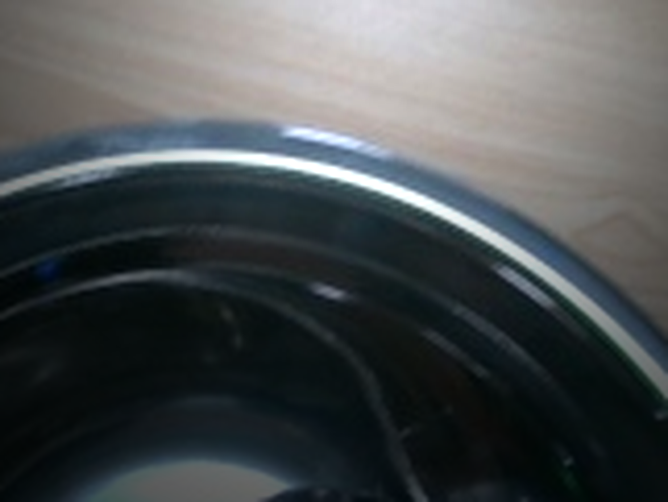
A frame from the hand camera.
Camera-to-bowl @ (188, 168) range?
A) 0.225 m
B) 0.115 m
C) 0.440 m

B

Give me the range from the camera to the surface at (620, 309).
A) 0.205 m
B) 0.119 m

B

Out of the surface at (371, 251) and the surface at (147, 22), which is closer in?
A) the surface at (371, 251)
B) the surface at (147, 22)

A

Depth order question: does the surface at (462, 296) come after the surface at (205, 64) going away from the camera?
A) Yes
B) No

B

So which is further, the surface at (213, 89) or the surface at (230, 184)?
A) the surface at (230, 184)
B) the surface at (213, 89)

B

